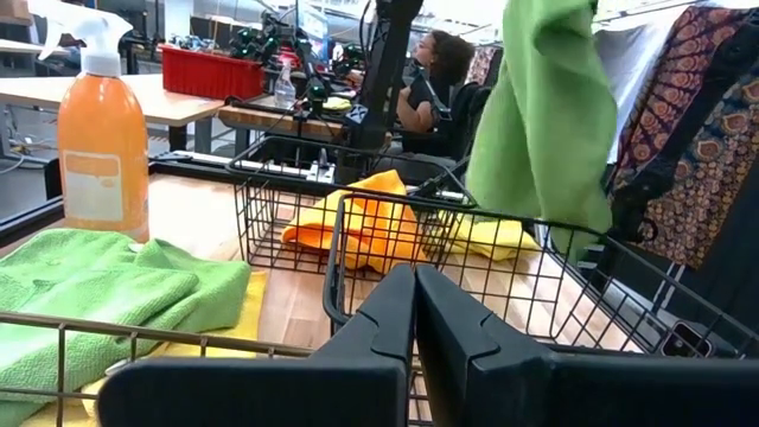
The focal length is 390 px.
1. Say the move that gets the fingers lined up with the orange spray bottle at (101, 119).
That's 301 millimeters left and 16 millimeters up.
2. In which direction and by how much should the end effector translate sideways to align with the orange towel at (381, 221)?
My estimate is 13 millimeters left.
3. What's the lateral misalignment of the green towel at (75, 274) relative to the jaws?
285 millimeters left to line up with the green towel at (75, 274).
